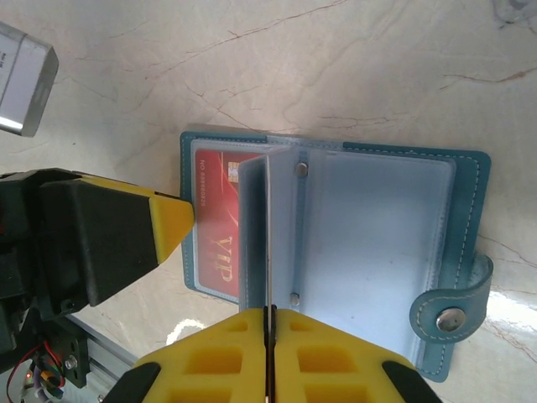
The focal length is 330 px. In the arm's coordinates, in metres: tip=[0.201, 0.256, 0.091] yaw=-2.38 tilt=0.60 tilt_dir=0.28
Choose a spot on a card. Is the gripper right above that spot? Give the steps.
Card: pixel (216, 167)
Spot straight below the gripper: (354, 247)
Offset right in the picture ≈ -0.077 m
Offset up in the picture ≈ 0.036 m
Picture right, in the arm's axes = (cos(yaw), sin(yaw)) = (cos(-2.38), sin(-2.38)) = (-0.724, -0.690)
Picture up, in the arm's axes = (-sin(yaw), cos(yaw)) = (0.690, -0.724)
Move = offset right · picture right + offset up · picture up = -0.077 · (-0.724, -0.690) + 0.036 · (0.690, -0.724) = (0.081, 0.027) m
New position = tip + move = (0.201, 0.256) + (0.081, 0.027) = (0.282, 0.283) m
Length of the move = √(0.081² + 0.027²) = 0.085 m
Lined up (within 0.02 m)? 0.085 ≥ 0.02, so no
